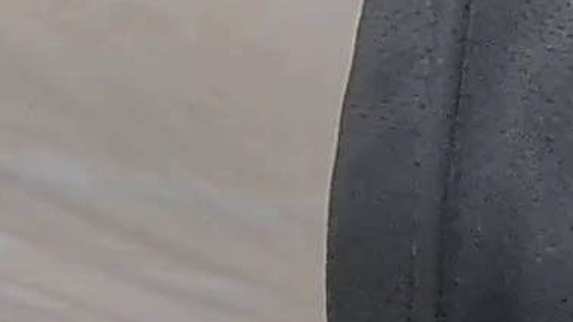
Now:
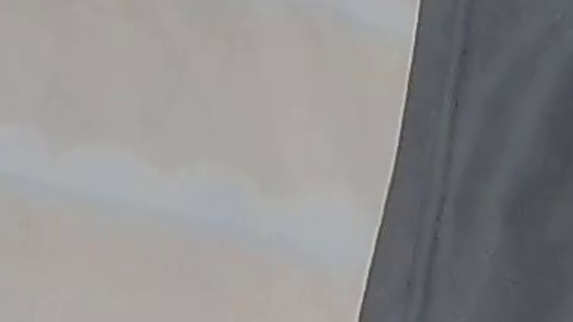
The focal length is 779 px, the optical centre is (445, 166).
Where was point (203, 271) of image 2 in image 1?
out of view
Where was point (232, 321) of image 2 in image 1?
out of view
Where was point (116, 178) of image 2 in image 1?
out of view
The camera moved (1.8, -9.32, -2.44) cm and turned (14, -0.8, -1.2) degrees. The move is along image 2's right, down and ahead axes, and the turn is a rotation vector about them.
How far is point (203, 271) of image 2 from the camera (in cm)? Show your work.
Match in image 1: out of view, so can't triangulate
Depth by eye ≈ 18.3 cm
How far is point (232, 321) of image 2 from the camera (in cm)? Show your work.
Match in image 1: out of view, so can't triangulate
Depth by eye ≈ 17.8 cm
